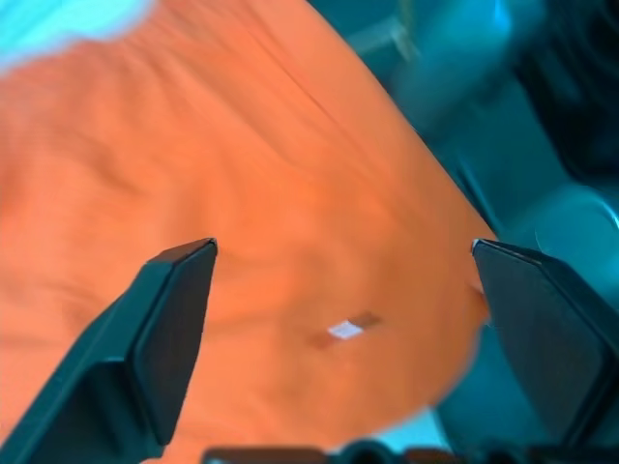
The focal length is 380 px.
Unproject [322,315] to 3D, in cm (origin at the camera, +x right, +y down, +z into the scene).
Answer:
(0.8, 4.4, 20.1)

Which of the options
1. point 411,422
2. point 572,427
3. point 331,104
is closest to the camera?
point 572,427

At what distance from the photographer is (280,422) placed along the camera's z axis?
19.2 centimetres

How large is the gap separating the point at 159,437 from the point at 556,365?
0.076m

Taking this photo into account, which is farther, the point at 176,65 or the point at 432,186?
the point at 176,65

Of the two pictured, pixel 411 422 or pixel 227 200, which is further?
pixel 227 200

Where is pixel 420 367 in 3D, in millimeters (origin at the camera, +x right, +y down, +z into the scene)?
(55, 65, 182)

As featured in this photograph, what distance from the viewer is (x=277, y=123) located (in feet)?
0.782

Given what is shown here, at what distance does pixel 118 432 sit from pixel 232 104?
0.224 meters

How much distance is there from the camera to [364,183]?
0.212m

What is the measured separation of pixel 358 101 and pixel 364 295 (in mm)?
110

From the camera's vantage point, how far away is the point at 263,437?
19.3 centimetres

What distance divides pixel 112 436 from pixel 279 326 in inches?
5.68

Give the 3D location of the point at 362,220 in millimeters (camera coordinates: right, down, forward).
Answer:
(30, -6, 209)

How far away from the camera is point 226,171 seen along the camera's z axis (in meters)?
0.240

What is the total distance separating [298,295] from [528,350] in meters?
0.138

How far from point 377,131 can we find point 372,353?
0.390 ft

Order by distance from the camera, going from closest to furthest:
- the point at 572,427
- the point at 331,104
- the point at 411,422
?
the point at 572,427 → the point at 411,422 → the point at 331,104

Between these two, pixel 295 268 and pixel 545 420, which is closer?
pixel 545 420

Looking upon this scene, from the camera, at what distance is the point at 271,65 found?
249mm

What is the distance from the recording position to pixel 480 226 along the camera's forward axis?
0.617ft

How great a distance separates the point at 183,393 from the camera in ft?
0.261

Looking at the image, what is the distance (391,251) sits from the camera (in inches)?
7.89
